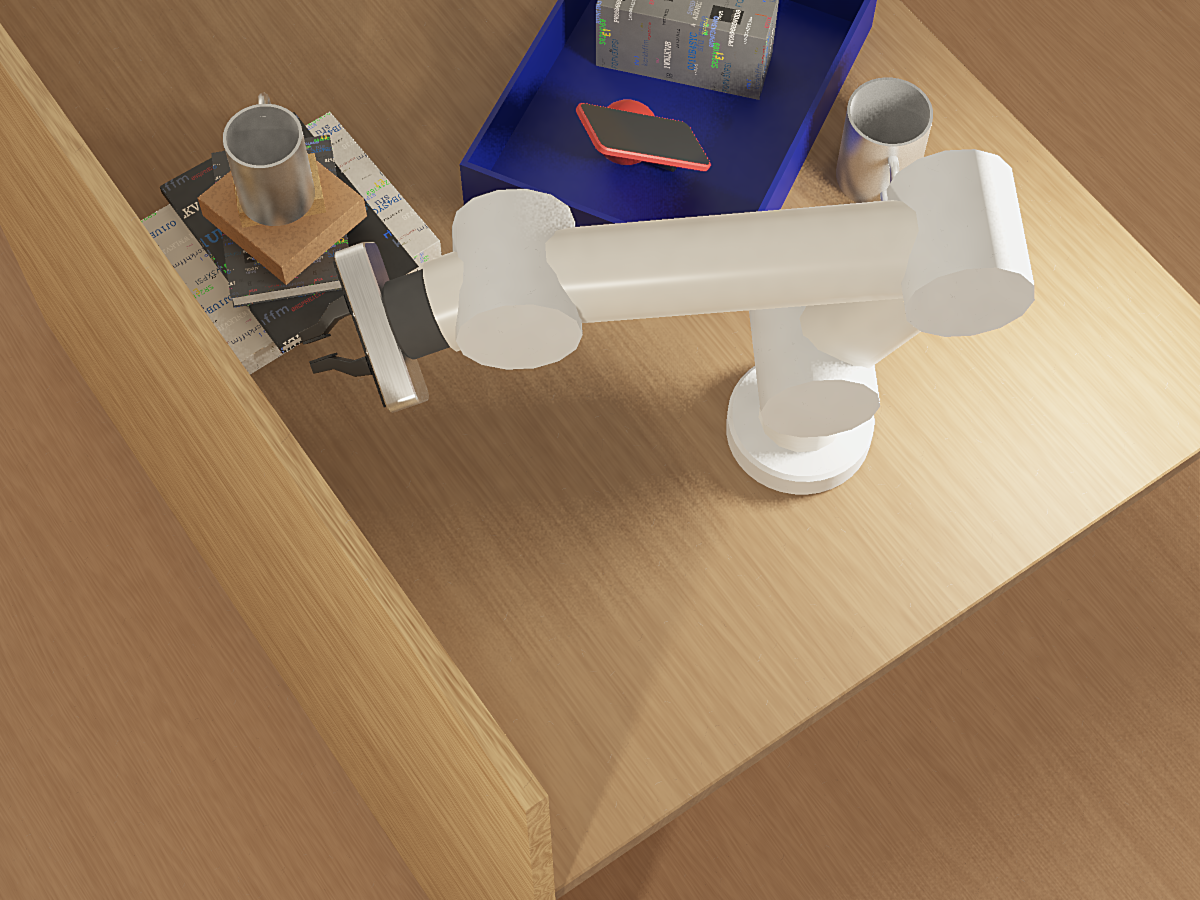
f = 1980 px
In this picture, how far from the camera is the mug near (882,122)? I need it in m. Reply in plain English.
2.06 m, roughly.
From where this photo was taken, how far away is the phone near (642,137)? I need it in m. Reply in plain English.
1.98 m.
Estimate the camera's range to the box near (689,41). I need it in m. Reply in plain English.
The depth is 2.06 m.
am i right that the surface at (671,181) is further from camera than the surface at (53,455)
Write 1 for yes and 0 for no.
0
